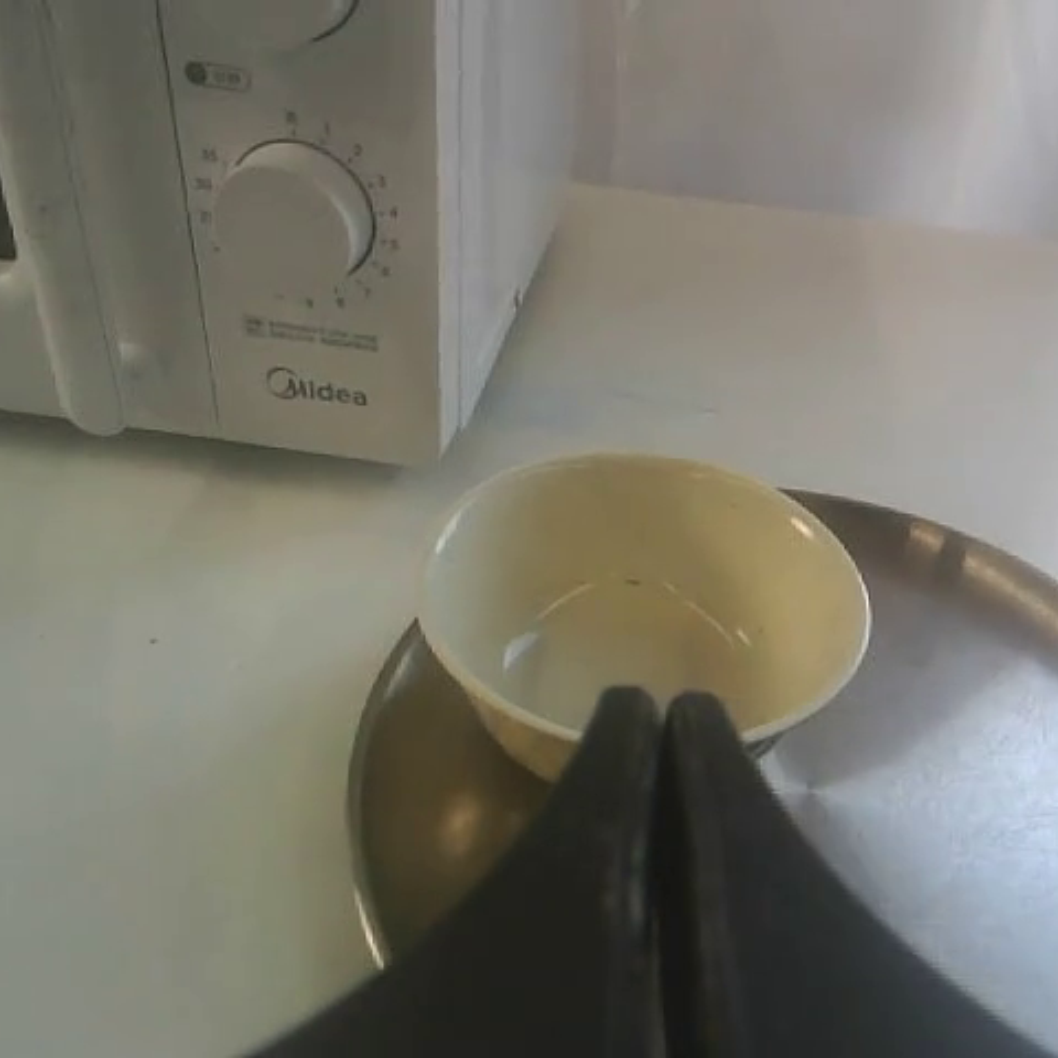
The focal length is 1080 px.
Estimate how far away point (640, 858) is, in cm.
8.4
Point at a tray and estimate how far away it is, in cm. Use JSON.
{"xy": [1015, 783], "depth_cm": 31.6}
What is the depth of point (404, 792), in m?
0.286
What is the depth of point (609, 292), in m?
0.588
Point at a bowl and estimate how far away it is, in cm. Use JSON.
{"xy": [585, 574], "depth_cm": 35.6}
